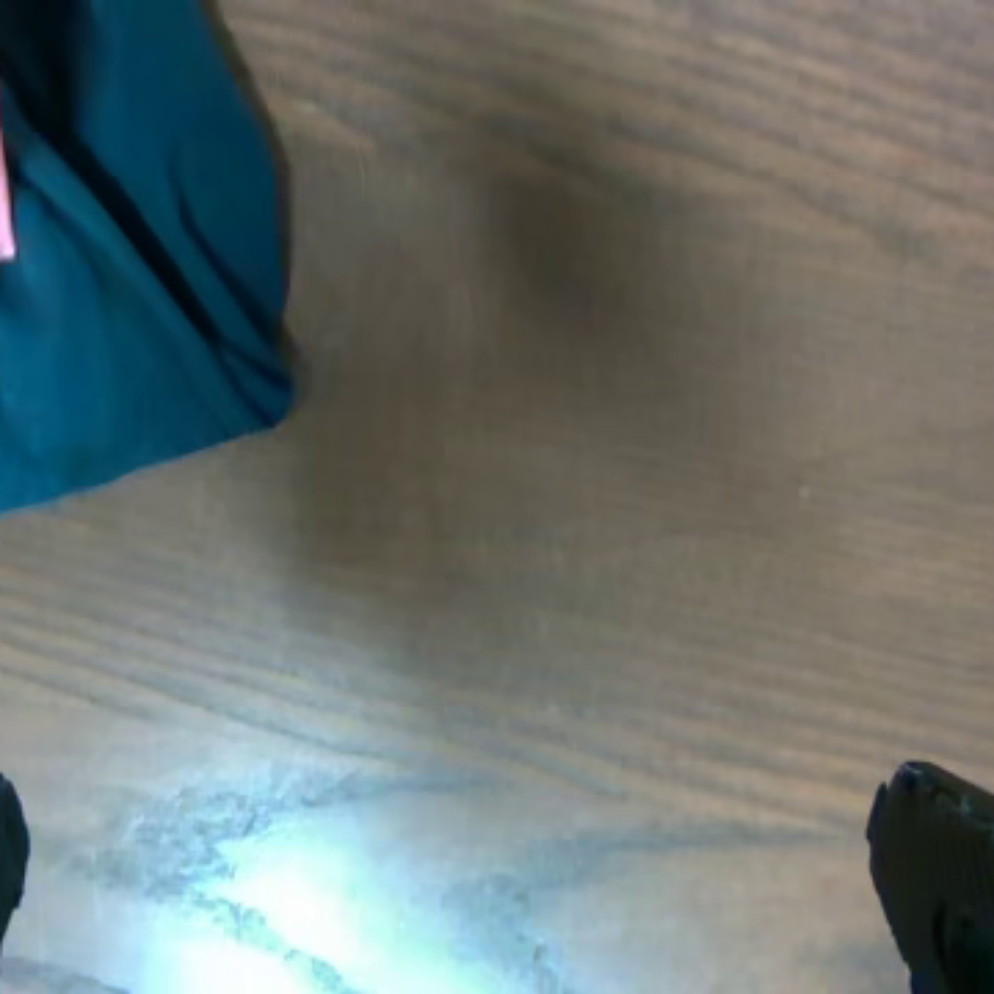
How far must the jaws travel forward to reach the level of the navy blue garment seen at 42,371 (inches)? 5.3 inches.
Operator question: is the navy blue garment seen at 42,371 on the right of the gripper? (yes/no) no
